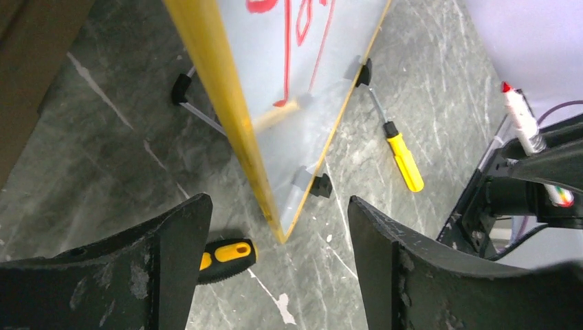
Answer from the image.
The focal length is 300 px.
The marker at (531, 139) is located 5.8 in from the end effector's fingertips.
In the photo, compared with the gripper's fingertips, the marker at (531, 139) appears higher.
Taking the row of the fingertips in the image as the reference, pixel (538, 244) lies below it.
